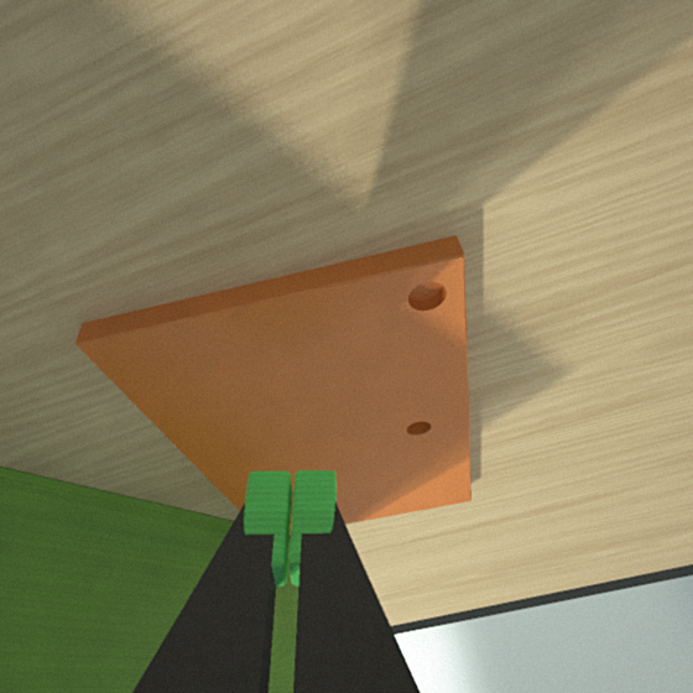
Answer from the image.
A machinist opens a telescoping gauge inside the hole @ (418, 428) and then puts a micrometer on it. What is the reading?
0.9 centimeters
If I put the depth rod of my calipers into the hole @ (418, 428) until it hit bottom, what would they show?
0.4 centimeters
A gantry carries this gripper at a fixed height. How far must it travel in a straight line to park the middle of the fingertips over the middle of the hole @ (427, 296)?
4.8 centimeters
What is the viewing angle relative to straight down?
48 deg
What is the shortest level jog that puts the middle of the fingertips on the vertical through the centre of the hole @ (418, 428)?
5.5 centimeters
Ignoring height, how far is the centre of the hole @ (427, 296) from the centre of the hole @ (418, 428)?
6.4 centimeters
